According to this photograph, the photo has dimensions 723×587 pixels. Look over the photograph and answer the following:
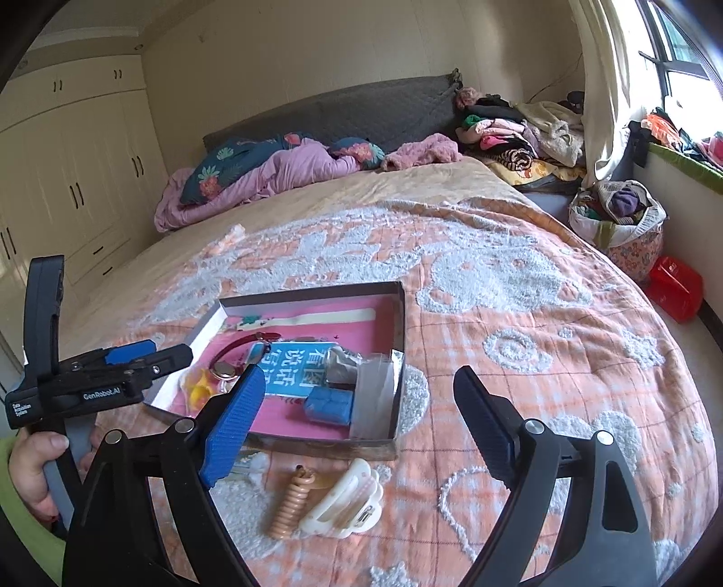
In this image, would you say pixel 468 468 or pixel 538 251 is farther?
pixel 538 251

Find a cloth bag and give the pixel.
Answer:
(619, 230)

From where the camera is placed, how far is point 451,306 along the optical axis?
1.135 feet

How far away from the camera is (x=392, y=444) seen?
0.184m

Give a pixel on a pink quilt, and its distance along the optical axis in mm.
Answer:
(271,174), 1398 mm

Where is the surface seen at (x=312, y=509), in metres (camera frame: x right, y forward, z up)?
(-0.035, 0.162, -0.160)

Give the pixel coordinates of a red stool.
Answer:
(676, 287)

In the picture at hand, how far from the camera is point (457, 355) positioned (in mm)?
275

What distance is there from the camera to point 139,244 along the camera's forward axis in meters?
1.955

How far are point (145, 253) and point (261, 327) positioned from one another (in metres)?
1.360

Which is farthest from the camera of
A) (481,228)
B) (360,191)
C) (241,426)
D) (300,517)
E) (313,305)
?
(360,191)

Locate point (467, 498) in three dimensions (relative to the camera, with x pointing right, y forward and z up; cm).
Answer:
(8.1, 15.6, -15.1)

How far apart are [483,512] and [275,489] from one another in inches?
6.89

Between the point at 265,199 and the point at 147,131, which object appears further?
the point at 147,131

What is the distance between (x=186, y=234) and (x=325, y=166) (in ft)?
2.736

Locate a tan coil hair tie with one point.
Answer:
(292,504)

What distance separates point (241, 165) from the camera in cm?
135.8

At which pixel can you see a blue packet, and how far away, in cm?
(328, 404), 23.3 cm

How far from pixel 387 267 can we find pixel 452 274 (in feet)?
0.374

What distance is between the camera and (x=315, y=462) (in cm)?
21.3

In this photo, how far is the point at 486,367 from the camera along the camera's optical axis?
25.2 centimetres

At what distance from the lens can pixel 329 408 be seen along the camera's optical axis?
0.230 metres
